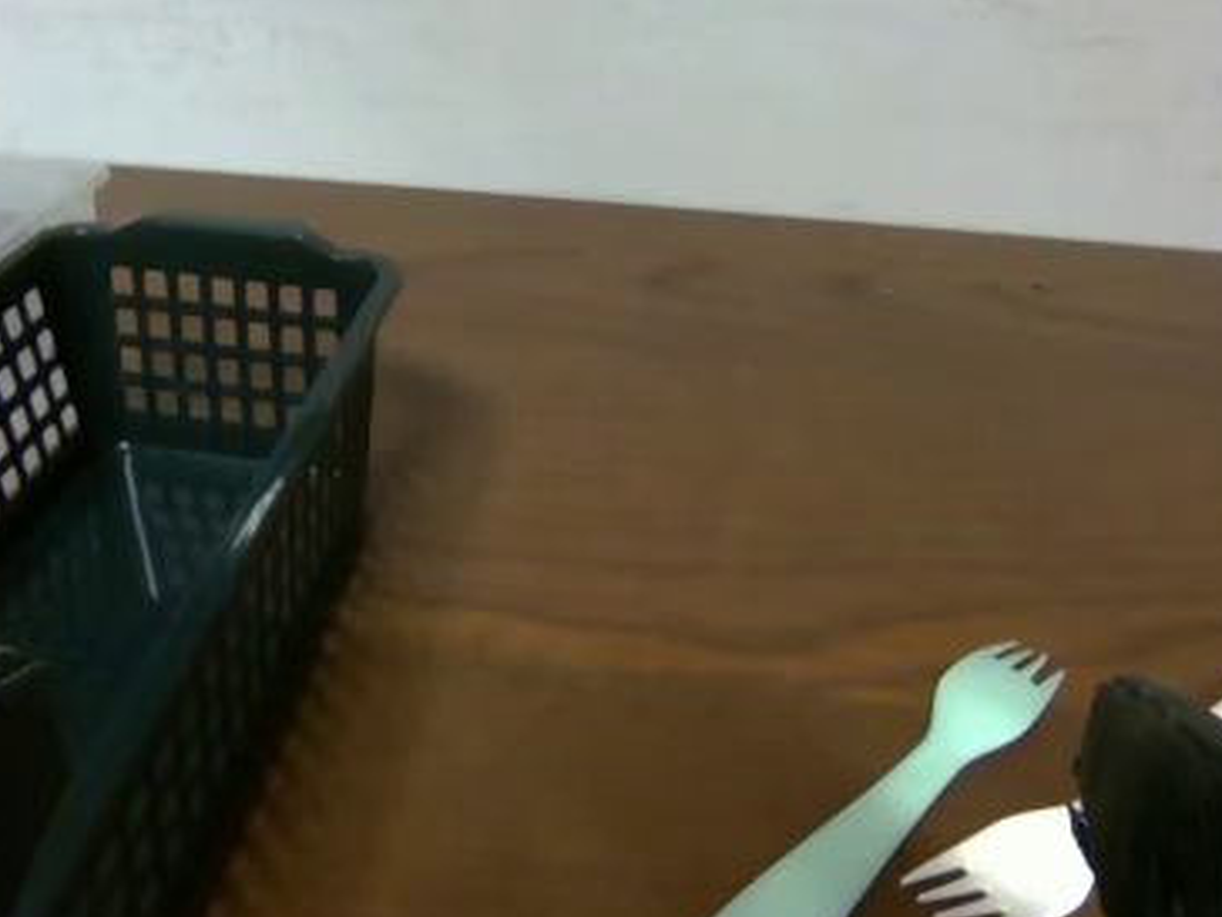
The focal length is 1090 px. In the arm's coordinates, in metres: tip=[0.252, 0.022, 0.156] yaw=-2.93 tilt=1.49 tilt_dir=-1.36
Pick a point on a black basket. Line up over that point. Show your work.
Black basket: pixel (58, 488)
Spot straight below the gripper: below the image
Offset right in the image ≈ -0.176 m
Offset up in the image ≈ 0.235 m
Image right, in the arm's axes = (cos(yaw), sin(yaw)) = (cos(-2.93), sin(-2.93)) = (-0.978, -0.210)
Image up, in the arm's axes = (-sin(yaw), cos(yaw)) = (0.210, -0.978)
Move = offset right · image right + offset up · image up = -0.176 · (-0.978, -0.210) + 0.235 · (0.210, -0.978) = (0.221, -0.193) m
Target = tip + move = (0.252, 0.022) + (0.221, -0.193) = (0.473, -0.171) m
Distance to move = √(0.221² + (-0.193)²) = 0.293 m
Lined up to begin with (within 0.02 m)? 0.293 ≥ 0.02, so no
